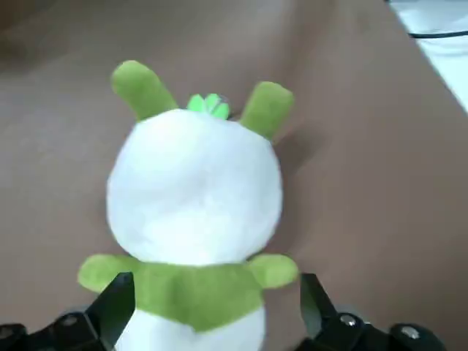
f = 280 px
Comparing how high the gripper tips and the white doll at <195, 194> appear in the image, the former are lower.
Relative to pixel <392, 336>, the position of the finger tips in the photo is higher.
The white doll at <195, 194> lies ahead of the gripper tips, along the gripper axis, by 4 cm.
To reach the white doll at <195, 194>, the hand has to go left.
